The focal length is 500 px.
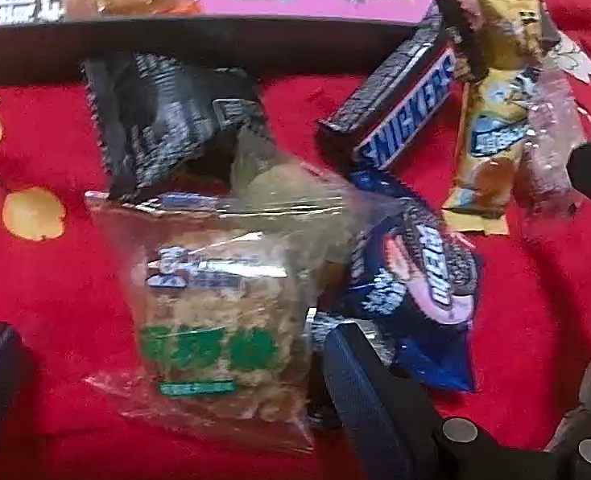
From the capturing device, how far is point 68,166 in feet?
0.428

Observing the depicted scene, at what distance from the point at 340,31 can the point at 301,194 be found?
72mm

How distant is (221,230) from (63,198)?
0.164 feet

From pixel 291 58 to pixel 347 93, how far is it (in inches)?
1.09

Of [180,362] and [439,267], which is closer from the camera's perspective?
[180,362]

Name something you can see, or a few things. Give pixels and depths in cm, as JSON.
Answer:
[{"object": "green-label packet", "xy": [229, 316], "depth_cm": 11.4}]

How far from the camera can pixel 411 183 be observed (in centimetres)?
19.9

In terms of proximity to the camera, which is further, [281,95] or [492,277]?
[492,277]

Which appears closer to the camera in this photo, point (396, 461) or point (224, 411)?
point (396, 461)

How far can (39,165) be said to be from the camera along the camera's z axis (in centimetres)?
12.5

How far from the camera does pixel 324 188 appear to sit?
140mm

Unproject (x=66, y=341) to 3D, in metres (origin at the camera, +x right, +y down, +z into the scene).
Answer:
(-0.060, 0.028, 0.121)

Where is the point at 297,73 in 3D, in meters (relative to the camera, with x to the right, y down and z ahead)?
(0.002, -0.062, 0.179)

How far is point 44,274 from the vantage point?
0.406 ft

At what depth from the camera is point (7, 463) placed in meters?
0.105

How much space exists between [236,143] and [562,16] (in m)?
0.341

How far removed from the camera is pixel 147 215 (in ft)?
0.393

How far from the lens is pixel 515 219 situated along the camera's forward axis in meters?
0.219
